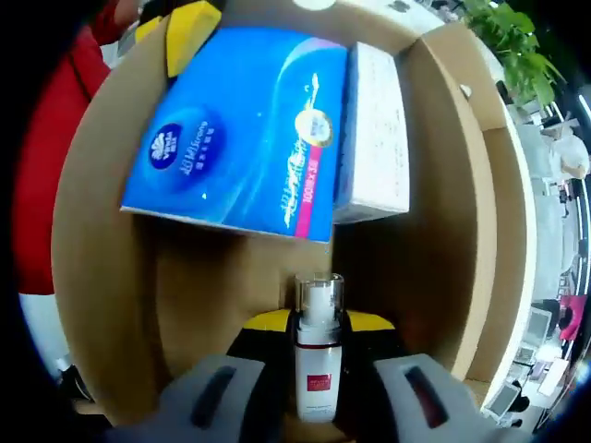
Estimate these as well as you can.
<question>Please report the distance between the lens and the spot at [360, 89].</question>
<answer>~0.076 m</answer>
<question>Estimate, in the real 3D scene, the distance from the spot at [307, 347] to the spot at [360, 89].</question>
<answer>~0.137 m</answer>
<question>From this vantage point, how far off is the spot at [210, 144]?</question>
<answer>~0.060 m</answer>
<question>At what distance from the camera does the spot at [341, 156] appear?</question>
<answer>~0.080 m</answer>
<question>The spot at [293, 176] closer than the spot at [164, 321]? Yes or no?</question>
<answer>Yes</answer>
